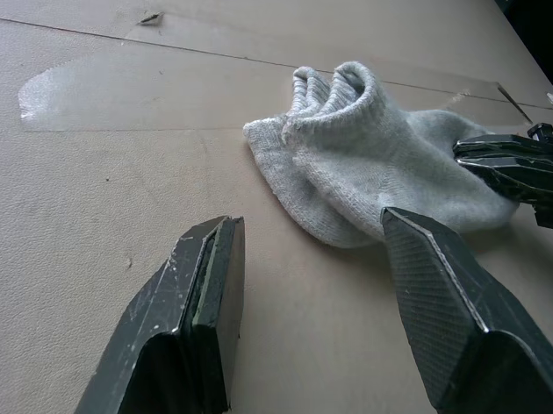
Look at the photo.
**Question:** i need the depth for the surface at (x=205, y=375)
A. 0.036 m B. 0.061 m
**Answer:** B

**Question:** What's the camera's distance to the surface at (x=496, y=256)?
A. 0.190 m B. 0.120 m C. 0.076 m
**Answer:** A

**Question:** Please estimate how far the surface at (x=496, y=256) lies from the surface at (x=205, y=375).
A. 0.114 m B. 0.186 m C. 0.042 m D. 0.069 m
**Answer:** B

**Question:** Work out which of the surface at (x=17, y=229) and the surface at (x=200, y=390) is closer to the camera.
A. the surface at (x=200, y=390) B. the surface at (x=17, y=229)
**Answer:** A

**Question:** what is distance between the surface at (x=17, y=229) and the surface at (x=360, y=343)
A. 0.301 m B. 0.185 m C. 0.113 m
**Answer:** C

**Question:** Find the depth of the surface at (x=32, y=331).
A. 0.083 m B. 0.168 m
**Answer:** A

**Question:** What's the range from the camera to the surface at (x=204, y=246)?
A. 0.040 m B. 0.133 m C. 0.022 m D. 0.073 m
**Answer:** D

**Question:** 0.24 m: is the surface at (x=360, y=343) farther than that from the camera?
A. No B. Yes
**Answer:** A

